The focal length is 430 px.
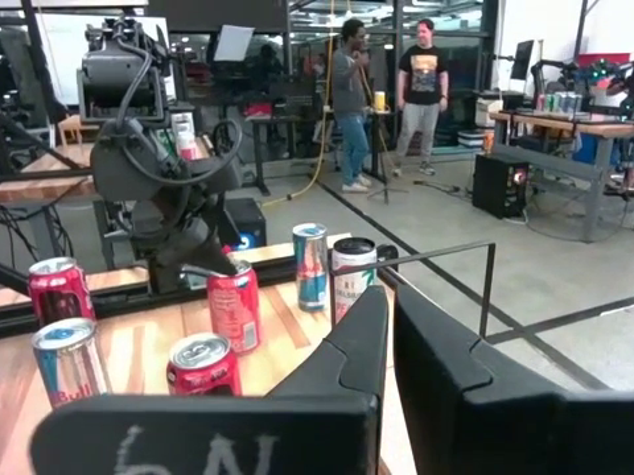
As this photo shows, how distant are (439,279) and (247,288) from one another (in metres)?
1.95

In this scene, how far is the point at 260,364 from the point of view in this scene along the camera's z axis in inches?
20.38

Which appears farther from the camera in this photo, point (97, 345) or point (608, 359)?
point (608, 359)

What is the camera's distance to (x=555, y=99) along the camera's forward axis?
7.124ft

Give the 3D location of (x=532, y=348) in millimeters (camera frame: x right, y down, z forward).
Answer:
(914, 473, 1744)

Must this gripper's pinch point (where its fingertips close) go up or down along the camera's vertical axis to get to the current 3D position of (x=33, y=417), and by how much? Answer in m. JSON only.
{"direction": "down", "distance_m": 0.164}

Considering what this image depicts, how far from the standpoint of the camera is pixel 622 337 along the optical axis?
1792 mm

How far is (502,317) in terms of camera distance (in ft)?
6.40

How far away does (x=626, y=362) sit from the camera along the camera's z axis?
5.396ft

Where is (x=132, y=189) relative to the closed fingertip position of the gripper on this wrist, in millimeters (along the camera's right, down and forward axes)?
(-186, -62, 296)

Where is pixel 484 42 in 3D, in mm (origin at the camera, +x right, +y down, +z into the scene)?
(1563, -1825, 3883)

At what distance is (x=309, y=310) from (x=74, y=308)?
290mm

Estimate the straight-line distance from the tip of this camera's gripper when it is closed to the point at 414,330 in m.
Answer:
0.03

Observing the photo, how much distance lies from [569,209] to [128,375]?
3495 millimetres

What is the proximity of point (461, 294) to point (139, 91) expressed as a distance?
2.00 meters

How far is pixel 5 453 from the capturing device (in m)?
0.42

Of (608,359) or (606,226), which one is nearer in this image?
(608,359)

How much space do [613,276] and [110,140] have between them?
264.3 cm

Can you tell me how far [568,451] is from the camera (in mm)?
35

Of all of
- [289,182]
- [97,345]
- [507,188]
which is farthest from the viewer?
[289,182]

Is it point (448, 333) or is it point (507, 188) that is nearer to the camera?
point (448, 333)

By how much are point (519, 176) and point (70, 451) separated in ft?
10.58

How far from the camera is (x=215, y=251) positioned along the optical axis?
19.49 inches

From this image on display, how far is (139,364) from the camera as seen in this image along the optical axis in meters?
0.53

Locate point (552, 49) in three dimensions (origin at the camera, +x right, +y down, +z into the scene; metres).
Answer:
(2.031, -1.625, 3.516)

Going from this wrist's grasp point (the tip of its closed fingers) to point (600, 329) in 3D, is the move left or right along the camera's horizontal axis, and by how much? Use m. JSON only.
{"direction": "right", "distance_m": 1.270}

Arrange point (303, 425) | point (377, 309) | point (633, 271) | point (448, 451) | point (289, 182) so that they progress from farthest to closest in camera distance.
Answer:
point (289, 182)
point (633, 271)
point (377, 309)
point (448, 451)
point (303, 425)
